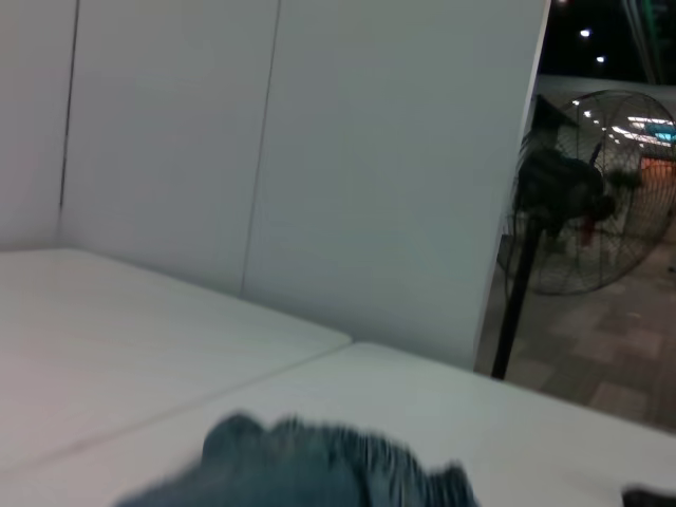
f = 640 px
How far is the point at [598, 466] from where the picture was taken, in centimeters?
61 cm

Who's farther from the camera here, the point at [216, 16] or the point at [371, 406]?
The point at [216, 16]

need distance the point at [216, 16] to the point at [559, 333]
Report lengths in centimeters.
280 cm

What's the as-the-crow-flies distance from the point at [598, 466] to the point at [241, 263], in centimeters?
62 cm

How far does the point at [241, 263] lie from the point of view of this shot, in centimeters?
104 cm

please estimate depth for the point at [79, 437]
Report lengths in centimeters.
52 cm

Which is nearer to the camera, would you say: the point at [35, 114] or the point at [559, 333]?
The point at [35, 114]

